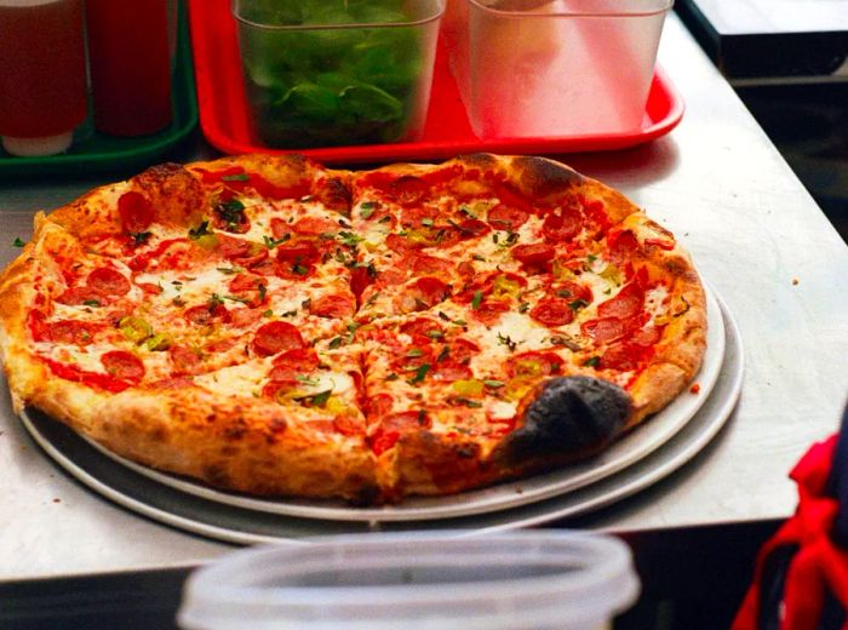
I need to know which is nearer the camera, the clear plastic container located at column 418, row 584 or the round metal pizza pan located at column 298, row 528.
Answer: the clear plastic container
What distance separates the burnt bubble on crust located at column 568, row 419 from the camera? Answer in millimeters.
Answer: approx. 962 millimeters
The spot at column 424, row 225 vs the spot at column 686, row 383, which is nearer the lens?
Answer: the spot at column 686, row 383
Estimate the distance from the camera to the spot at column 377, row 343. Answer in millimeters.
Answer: approx. 1081 millimeters
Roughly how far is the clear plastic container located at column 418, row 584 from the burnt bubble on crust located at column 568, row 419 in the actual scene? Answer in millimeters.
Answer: approx. 241 millimeters
